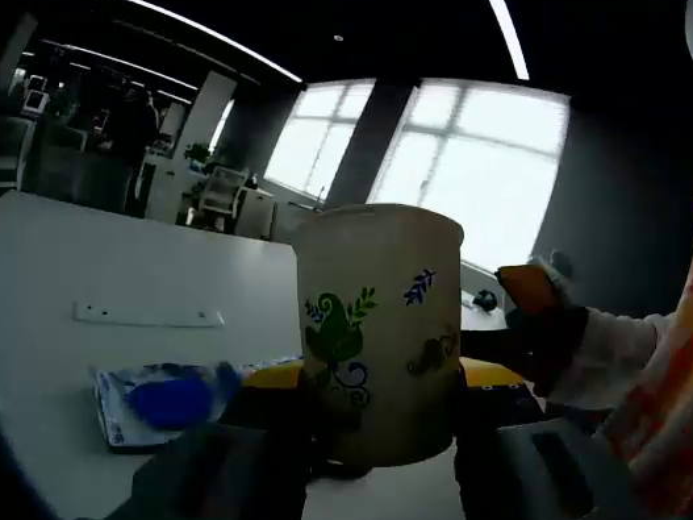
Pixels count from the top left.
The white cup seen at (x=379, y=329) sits 8.5 centimetres from the camera.
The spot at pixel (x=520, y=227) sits 195.5 centimetres from the camera.
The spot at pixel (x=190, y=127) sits 452.1 centimetres from the camera.
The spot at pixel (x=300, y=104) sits 416.1 centimetres from the camera.
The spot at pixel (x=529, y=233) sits 189.4 centimetres from the camera.
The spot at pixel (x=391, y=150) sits 285.1 centimetres from the camera.
